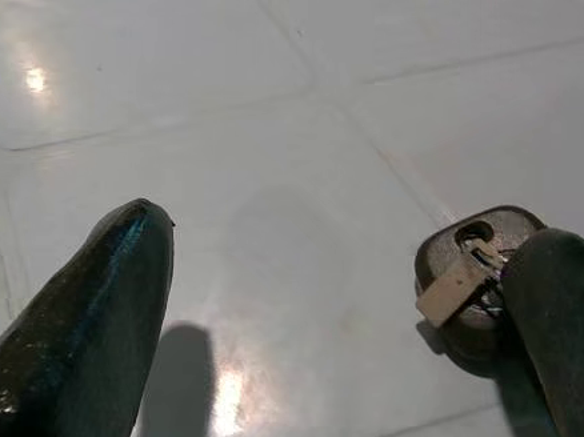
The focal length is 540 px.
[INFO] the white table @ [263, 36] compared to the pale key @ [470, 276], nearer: The pale key.
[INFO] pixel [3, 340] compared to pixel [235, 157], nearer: Pixel [3, 340].
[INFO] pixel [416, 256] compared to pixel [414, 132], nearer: Pixel [416, 256].
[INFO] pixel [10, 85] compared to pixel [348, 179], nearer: Pixel [348, 179].
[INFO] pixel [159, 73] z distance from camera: 17.8 centimetres.
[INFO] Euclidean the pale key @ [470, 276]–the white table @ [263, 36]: 11.9 centimetres.
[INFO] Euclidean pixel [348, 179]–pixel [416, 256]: 3.3 centimetres.
